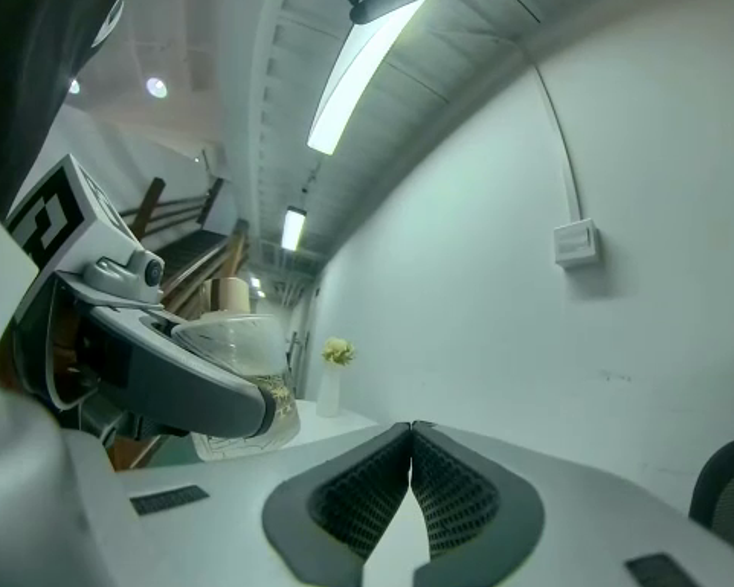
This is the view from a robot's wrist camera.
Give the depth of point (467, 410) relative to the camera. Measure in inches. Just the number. 21.5
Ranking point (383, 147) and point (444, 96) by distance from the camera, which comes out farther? point (383, 147)
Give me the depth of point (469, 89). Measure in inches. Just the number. 41.1
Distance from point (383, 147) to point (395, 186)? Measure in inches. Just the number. 16.6
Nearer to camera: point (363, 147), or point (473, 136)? point (473, 136)
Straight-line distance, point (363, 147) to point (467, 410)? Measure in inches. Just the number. 81.0
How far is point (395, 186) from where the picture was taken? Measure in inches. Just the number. 66.7
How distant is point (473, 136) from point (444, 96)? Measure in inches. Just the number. 24.9
